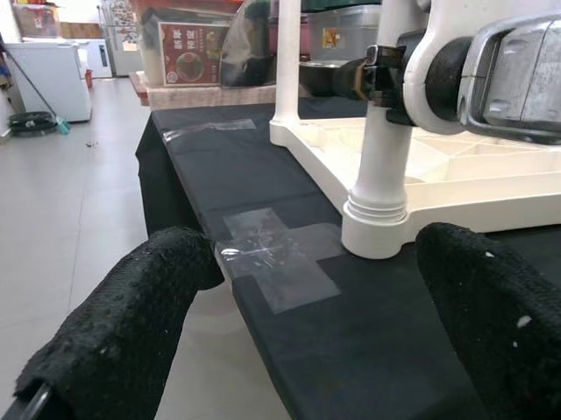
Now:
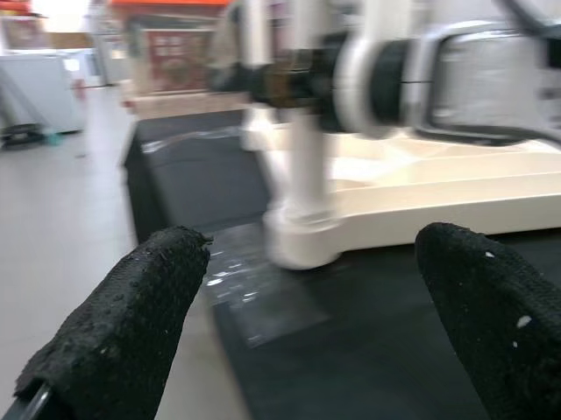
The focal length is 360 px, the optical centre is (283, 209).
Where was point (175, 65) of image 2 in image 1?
[189, 58]
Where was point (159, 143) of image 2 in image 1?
[178, 132]
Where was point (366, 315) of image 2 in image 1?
[376, 290]
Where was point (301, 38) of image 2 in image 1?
moved
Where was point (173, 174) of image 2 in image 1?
[193, 162]
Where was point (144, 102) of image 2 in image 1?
[156, 94]
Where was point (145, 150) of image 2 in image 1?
[164, 138]
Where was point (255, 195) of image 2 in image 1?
[271, 184]
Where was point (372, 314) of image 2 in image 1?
[381, 290]
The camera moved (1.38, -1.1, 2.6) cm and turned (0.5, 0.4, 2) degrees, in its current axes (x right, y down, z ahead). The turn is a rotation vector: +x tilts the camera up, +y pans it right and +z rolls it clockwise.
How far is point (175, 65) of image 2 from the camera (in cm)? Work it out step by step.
Match in image 1: (189, 58)
Lens distortion: small
Without the rotation = (189, 58) rotated by (-0.5, -0.4, -2) degrees = (181, 65)
Disparity in x = 181 - 175 = 6 px, too small to triangulate
Depth ≈ 111.5 cm
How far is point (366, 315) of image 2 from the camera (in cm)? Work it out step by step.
Match in image 1: (376, 290)
Lens distortion: small
Without the rotation = (376, 290) rotated by (-0.5, -0.4, -2) degrees = (376, 290)
Disparity in y = 290 - 315 = -25 px
Pixels from centre = 290 - 209 = 81 px
Depth = (focal length × move down - pixels from centre × move ahead) / disparity = (360 × (-1.1) - 81 × 2.6) / (-25) = (-396 - 210.6) / (-25) = -606.6 / (-25) = 24.3 cm
